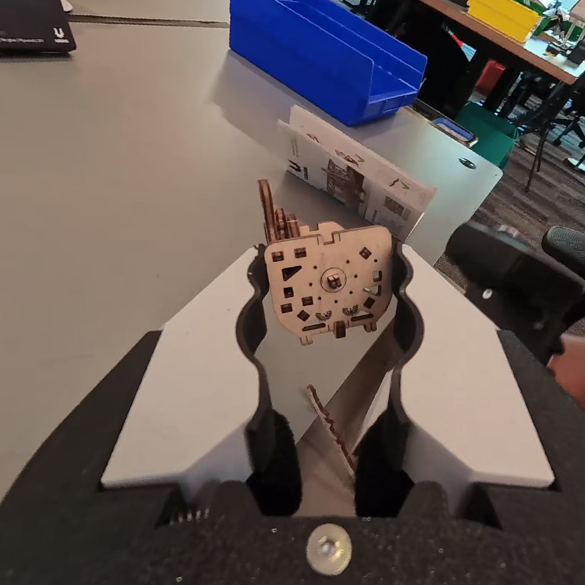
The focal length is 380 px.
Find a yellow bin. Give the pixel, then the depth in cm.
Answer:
(502, 11), 142.0 cm

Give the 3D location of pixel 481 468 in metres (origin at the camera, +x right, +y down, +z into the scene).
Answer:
(0.032, 0.030, 0.060)

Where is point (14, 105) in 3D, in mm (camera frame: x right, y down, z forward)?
(-257, -177, 385)

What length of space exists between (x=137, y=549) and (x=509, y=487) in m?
0.06

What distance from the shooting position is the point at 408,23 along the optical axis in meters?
1.84

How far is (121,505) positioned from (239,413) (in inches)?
0.88

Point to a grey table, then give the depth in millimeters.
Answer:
[81,141], 377 millimeters

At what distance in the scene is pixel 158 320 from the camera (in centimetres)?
27.0

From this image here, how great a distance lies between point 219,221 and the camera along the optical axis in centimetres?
35.6

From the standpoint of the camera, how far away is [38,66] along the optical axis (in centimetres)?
44.0

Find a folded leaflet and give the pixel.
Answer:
[357, 180]

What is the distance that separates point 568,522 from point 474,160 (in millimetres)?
737

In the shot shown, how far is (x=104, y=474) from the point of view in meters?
0.07

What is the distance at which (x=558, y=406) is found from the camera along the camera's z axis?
69 mm

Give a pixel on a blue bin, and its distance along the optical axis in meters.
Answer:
(323, 54), 0.547 meters

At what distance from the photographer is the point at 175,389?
81 millimetres

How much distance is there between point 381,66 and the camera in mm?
687

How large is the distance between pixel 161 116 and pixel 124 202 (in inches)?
6.57
